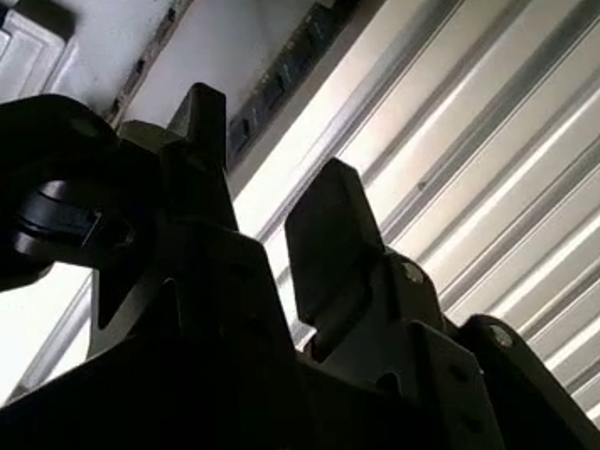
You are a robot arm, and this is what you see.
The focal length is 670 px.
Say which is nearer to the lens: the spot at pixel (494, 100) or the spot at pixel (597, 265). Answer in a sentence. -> The spot at pixel (494, 100) is in front.
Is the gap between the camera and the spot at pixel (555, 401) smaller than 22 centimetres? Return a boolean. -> true
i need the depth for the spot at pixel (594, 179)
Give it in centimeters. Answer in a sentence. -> It's roughly 24.3 centimetres from the lens.
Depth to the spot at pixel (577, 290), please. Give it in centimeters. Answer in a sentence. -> I'd say 27.3 centimetres.
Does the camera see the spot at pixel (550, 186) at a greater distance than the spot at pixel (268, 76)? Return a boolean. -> true
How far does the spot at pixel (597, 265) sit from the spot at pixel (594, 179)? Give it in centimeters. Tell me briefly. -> roughly 4.0 centimetres
